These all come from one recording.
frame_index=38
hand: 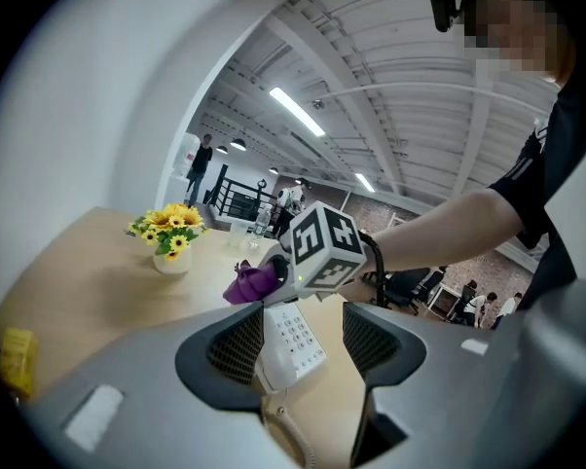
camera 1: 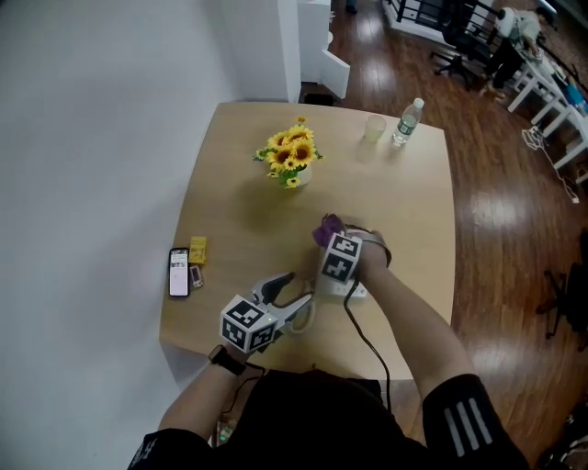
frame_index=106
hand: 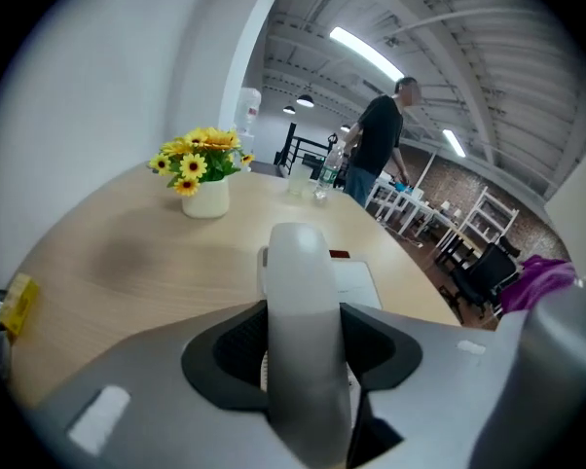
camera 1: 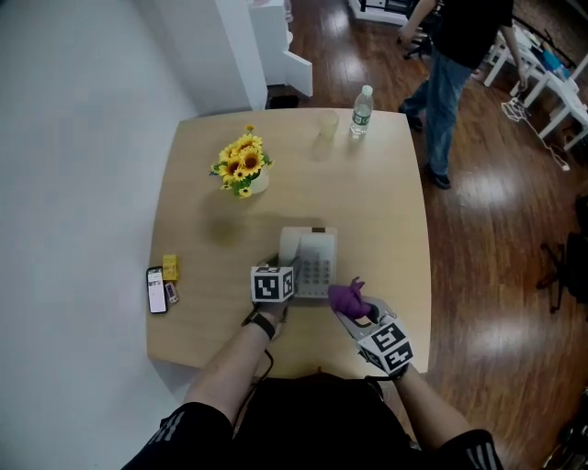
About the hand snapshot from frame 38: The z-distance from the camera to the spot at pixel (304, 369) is 22.0 cm.
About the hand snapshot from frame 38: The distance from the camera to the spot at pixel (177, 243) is 27.7 cm.
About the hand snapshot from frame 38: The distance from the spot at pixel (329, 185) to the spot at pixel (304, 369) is 592.4 cm.
